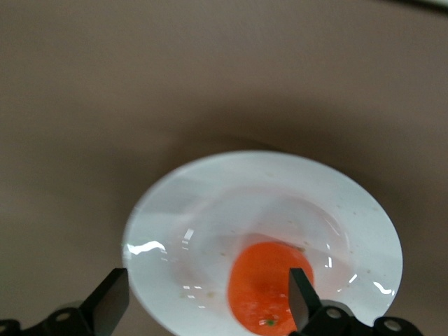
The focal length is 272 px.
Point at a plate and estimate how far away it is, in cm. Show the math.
Location: (209, 209)
Opposite edges: (122, 243), (400, 243)
Size in pixels = 400 − 122 = 278 px
Actual size ≈ 21.8 cm
Distance from the camera = focal length × actual size ÷ size in pixels = 272 × 21.8 ÷ 278 = 21.3 cm
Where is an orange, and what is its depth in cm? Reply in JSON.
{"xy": [266, 287], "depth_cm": 21.4}
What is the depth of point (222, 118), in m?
0.202
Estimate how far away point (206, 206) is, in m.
0.222
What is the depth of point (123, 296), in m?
0.144
